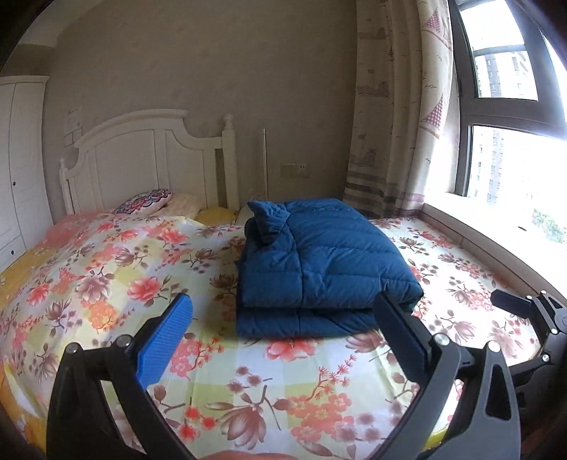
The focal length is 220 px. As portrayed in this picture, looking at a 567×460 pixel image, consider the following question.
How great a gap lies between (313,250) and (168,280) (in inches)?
11.61

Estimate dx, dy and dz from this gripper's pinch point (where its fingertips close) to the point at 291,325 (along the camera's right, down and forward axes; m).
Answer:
(0.012, 0.078, 0.124)

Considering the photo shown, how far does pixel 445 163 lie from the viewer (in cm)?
79.2

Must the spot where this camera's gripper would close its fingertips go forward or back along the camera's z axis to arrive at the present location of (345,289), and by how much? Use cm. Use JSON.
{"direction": "forward", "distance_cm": 10.9}

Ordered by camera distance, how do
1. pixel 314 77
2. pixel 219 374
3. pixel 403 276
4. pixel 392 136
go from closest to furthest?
pixel 219 374
pixel 403 276
pixel 392 136
pixel 314 77

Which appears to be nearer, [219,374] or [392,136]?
[219,374]

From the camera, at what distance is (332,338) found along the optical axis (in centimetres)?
26.9

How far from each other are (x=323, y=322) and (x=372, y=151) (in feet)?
3.07

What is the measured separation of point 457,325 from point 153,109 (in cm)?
156.5

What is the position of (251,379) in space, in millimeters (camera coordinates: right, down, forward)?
(-36, 168, 212)

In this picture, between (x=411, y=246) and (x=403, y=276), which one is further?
(x=411, y=246)

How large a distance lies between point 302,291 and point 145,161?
1342 millimetres

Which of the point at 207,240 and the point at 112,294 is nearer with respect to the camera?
the point at 112,294

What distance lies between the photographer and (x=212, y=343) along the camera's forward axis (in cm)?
25.9

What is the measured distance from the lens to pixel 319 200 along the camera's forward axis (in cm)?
48.5

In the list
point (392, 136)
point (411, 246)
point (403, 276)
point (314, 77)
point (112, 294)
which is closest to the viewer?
point (403, 276)

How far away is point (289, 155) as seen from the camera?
48.42 inches

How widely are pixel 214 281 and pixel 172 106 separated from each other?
1.20m

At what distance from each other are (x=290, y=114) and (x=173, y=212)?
840 mm

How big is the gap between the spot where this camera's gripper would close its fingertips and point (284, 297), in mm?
112

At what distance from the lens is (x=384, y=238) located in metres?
0.32

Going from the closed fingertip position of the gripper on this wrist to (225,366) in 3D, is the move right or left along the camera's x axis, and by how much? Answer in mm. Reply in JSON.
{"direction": "left", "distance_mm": 70}

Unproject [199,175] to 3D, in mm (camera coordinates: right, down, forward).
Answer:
(-490, -347, 1201)

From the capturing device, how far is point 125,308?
0.30 m

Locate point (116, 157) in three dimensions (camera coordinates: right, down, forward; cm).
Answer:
(-109.6, -50.3, 106.9)

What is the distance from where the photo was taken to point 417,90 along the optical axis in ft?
1.64

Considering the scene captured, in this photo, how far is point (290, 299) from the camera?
237 millimetres
